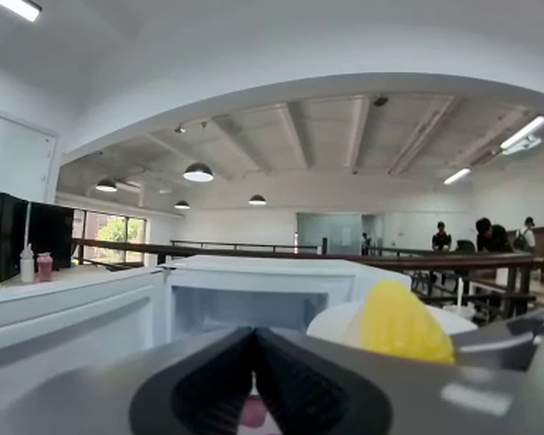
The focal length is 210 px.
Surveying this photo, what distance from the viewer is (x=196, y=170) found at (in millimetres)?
3085

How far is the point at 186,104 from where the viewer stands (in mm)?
1539

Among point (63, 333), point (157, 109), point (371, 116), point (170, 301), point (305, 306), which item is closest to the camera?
point (63, 333)

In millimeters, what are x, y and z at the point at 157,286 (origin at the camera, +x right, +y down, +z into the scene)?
(-183, 113, 307)

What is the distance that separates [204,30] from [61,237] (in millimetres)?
2150

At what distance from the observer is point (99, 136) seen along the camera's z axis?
1844 mm

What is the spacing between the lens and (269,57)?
54.17 inches

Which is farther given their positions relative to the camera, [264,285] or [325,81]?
[325,81]

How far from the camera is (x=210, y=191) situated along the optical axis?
186.58 inches

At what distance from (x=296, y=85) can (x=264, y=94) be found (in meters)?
0.25

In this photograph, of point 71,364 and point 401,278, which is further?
point 401,278

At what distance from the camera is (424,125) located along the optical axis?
10.829 ft

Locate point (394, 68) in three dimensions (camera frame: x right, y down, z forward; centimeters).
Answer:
(81.0, -95.5, 115.1)

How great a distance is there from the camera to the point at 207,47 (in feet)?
5.05

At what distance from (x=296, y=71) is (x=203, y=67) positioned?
814 mm

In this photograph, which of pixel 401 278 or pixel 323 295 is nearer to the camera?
pixel 401 278

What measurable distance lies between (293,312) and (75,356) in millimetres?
534

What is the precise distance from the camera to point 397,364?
62 millimetres

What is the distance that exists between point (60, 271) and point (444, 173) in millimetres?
6498

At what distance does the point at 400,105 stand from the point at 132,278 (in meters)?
3.99

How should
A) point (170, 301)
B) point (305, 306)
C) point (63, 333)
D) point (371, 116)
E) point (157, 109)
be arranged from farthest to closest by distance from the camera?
point (371, 116), point (157, 109), point (305, 306), point (170, 301), point (63, 333)

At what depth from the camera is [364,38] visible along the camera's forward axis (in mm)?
1201

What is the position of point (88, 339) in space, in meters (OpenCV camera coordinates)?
(-0.202, 0.138, 0.167)
